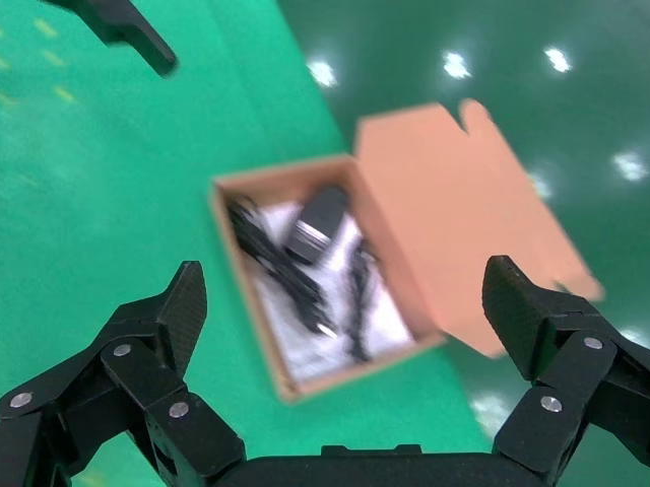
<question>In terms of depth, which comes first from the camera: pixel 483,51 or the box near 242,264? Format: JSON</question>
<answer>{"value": "box near 242,264"}</answer>
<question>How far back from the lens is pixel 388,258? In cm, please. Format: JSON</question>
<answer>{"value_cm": 51.0}</answer>
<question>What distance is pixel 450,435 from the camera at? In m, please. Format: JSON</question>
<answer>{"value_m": 0.479}</answer>
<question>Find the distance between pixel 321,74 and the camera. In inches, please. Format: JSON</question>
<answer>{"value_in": 25.5}</answer>
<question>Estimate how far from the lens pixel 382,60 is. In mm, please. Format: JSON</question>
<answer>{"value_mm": 696}</answer>
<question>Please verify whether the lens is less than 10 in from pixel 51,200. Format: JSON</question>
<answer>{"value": false}</answer>
